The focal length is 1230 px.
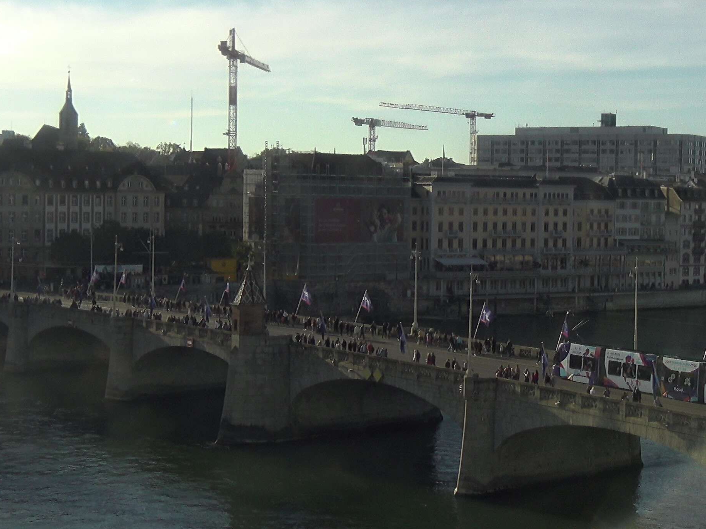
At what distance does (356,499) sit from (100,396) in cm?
2394

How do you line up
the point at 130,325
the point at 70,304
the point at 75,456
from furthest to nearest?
the point at 70,304 > the point at 130,325 > the point at 75,456

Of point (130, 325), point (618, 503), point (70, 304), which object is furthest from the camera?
point (70, 304)

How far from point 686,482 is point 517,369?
6.78 meters

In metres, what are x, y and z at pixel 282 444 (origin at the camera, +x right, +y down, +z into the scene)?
(-2.64, 6.86, 47.25)

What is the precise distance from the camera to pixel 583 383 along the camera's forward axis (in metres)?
42.0

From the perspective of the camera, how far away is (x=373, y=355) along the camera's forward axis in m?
44.8

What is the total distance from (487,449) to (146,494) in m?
11.0

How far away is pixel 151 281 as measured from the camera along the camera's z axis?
261 ft

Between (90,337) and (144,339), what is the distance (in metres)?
14.1

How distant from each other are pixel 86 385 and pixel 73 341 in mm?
6267

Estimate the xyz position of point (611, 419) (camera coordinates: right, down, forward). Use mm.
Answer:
(7177, 4317, 33857)

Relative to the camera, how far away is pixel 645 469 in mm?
41064

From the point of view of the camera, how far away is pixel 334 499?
39160 mm

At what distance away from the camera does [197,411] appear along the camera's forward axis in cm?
5559

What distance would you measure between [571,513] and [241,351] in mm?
16327

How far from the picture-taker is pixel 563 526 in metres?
34.9

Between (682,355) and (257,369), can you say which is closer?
(257,369)

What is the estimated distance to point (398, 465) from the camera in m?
43.7

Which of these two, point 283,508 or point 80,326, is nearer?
point 283,508

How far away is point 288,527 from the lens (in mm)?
36066

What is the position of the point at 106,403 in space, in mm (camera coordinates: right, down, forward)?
(-11185, 6344, 57352)

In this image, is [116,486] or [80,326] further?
[80,326]
